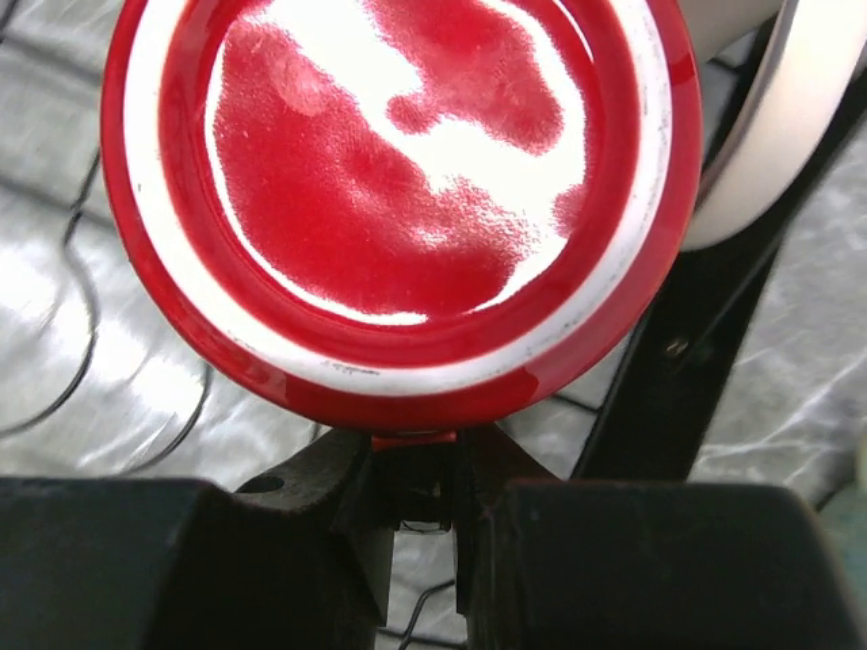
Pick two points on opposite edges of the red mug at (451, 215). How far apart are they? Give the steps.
True size ≈ 8.5 cm
Endpoints: (115, 215), (688, 215)
Size in pixels = 688 - 115 = 573 px
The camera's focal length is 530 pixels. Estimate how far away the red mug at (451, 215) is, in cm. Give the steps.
Distance = focal length × true size / size in pixels = 530 × 8.5 / 573 = 7.9 cm
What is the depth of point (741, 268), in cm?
13.6
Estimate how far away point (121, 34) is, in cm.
7.6
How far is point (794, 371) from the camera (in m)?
0.214
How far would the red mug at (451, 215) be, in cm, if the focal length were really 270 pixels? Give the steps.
Distance = focal length × true size / size in pixels = 270 × 8.5 / 573 = 4.0 cm
